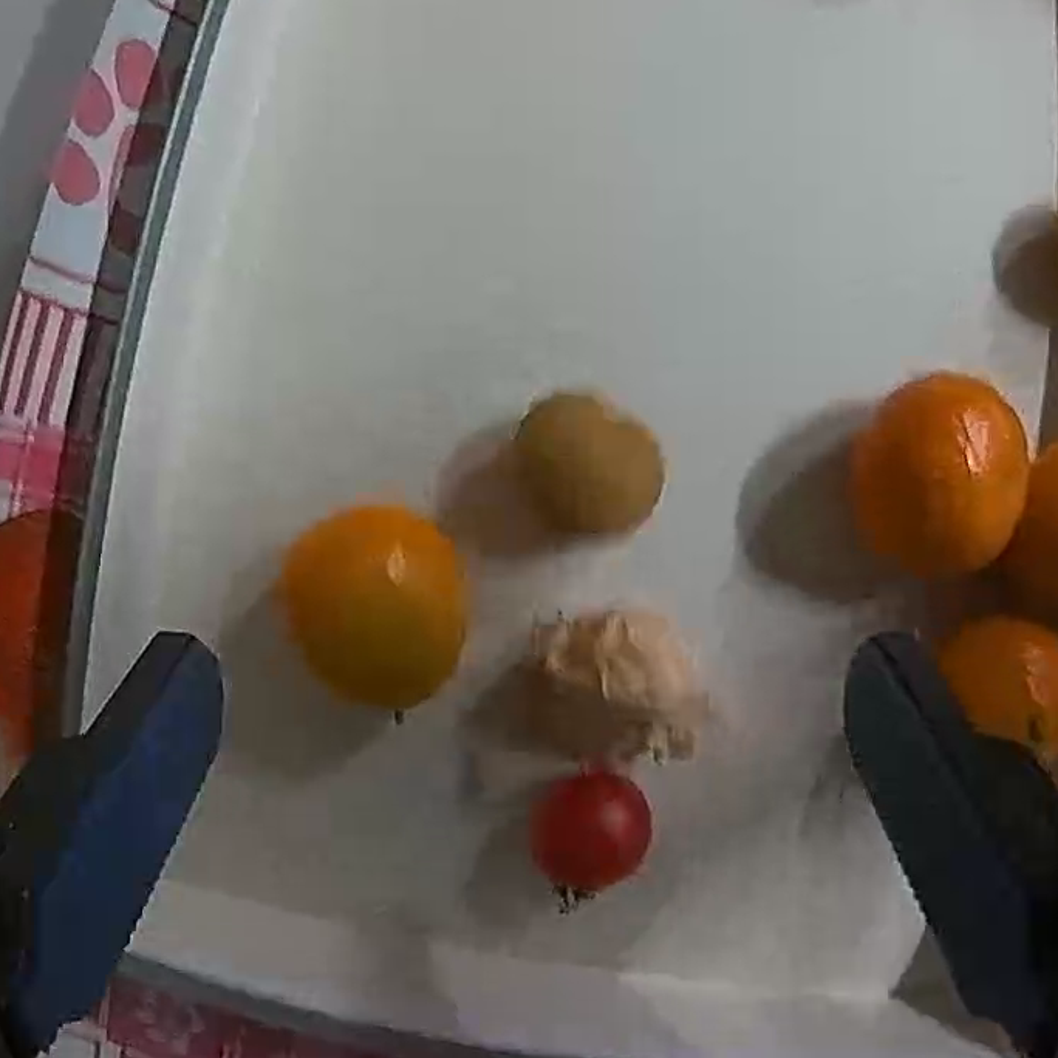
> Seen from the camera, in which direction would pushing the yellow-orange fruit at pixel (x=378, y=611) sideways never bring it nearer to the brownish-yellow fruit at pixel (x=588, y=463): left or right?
Left.
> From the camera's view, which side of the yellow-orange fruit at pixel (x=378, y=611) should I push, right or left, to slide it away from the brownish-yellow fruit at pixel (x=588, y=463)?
Right.
